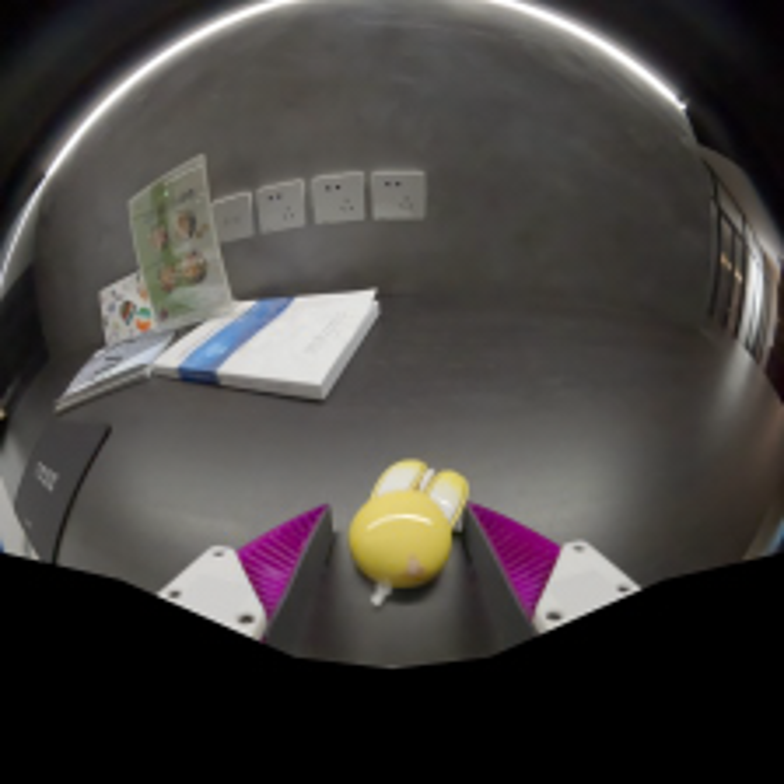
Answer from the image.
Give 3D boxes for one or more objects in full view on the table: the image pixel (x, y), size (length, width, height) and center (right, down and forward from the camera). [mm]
- yellow rabbit toy: [400, 537]; [87, 52, 52]; [10, 80, 163] mm

